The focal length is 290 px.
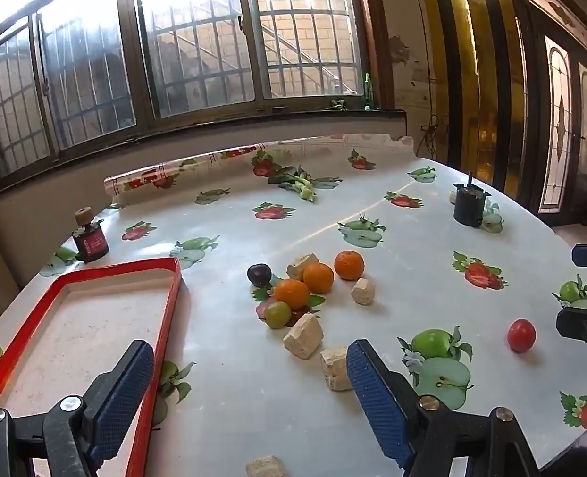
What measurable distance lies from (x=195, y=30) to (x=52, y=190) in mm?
1271

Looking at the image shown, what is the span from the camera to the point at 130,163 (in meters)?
1.35

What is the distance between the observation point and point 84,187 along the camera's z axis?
133.7 cm

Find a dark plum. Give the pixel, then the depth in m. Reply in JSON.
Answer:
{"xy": [259, 274], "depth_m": 0.334}

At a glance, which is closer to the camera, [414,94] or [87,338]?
[87,338]

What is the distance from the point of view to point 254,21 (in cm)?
122.1

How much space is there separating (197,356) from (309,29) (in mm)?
1766

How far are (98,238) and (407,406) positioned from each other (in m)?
0.52

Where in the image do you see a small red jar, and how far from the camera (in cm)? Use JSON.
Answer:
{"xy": [90, 239], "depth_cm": 41.7}

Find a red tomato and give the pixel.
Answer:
(521,334)

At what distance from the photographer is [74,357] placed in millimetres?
230

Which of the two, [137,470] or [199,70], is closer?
[137,470]

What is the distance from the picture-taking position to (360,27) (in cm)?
128.1

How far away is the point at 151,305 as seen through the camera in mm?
314

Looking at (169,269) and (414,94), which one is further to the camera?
(414,94)

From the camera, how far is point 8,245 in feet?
4.31

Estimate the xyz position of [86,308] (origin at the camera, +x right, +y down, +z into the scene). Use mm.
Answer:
(-274, 90, 307)

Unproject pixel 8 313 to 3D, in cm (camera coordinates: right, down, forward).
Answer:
(-41.5, 10.1, 26.1)

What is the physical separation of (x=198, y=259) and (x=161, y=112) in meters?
1.41

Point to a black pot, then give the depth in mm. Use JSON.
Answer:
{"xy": [469, 205], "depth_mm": 444}

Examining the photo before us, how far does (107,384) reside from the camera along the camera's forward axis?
0.07 m

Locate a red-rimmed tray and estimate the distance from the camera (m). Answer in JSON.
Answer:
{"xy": [85, 329], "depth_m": 0.271}

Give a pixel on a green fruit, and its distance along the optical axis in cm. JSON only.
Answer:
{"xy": [278, 314], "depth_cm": 27.3}
